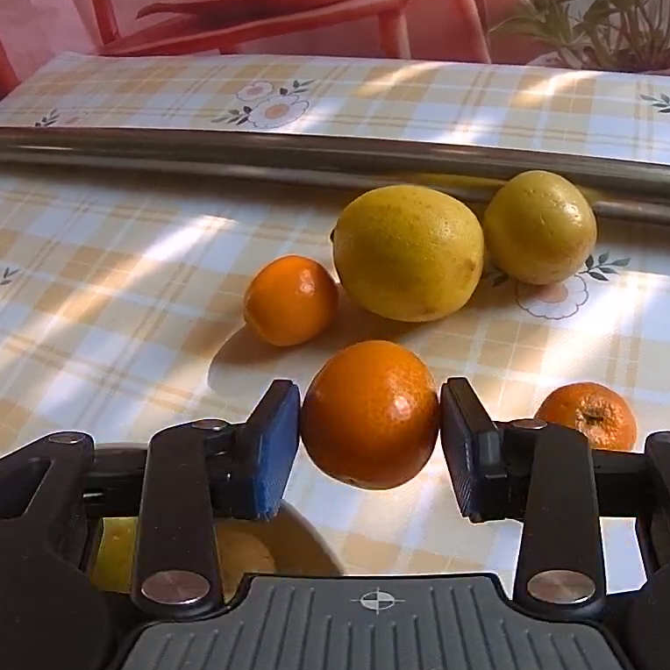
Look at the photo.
[request] Scanning the photo from left to right, which object comes up first: the big lemon located at (x=407, y=254) or the smaller lemon located at (x=539, y=228)?
[reply] The big lemon
[request] Would shifting the big lemon located at (x=407, y=254) to the left, in the camera's view, reduce its clearance from the smaller lemon located at (x=539, y=228)?
[reply] No
